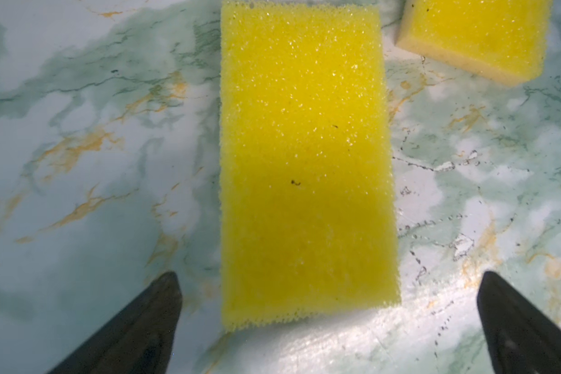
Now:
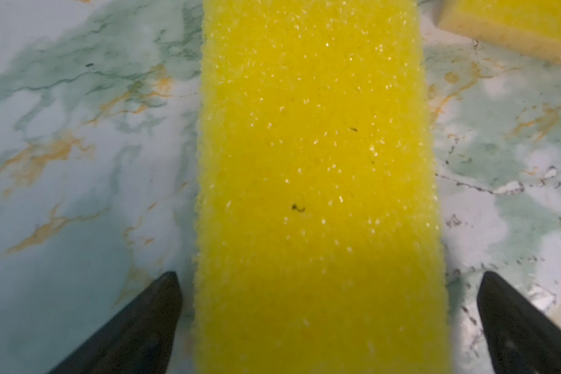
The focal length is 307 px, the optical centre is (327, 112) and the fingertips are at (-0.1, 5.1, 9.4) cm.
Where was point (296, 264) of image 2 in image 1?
[294, 221]
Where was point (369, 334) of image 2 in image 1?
[345, 268]
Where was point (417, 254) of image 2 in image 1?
[379, 214]
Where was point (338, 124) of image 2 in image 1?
[324, 122]
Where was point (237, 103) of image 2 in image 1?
[249, 105]
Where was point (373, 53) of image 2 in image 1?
[349, 70]
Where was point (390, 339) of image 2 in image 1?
[359, 271]
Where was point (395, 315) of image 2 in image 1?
[363, 255]
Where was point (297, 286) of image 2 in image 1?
[295, 237]
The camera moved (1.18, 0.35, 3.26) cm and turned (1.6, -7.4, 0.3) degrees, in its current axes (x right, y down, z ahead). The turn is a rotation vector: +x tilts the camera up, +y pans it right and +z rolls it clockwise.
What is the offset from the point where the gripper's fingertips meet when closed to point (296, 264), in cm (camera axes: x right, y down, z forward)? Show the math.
Match in image 1: (294, 221)
Lens distortion: small
With the camera's turn undone = (294, 221) rotated by (-1.6, 7.4, -0.3) degrees = (334, 230)
Parallax in x = 334 - 296 = 38 px
Pixels from centre = 334 - 327 = 7 px
Depth = (focal length * move right - pixels from centre * move ahead) / parallax = (307 * 1.18 - 7 * 3.26) / 38 = (362.26 - 22.82) / 38 = 339.44 / 38 = 8.9 cm
Right of the camera ≈ -0.9 cm
Down from the camera ≈ 4.2 cm
From the fingertips = (right, down, depth) - fingertips = (-0.9, 4.2, 8.9) - (-0.1, 5.1, 9.4) = (-0.8, -0.9, -0.5) cm
Would closing now pinch that exact spot? maybe
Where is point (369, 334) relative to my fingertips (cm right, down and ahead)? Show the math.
Match in image 1: (345, 268)
Lens distortion: small
With the camera's turn undone = (345, 268) rotated by (-1.6, 7.4, -0.3) degrees = (387, 281)
Parallax in y = 281 - 334 = -53 px
Pixels from centre = 281 - 112 = 169 px
Depth = (focal length * move down - pixels from centre * move ahead) / parallax = (307 * 0.35 - 169 * 3.26) / (-53) = (107.45 - 550.94) / (-53) = -443.49 / (-53) = 8.4 cm
Right of the camera ≈ 1.1 cm
Down from the camera ≈ 5.7 cm
From the fingertips = (right, down, depth) - fingertips = (1.1, 5.7, 8.4) - (-0.1, 5.1, 9.4) = (1.2, 0.6, -1.0) cm
Would closing now pinch that exact spot? yes
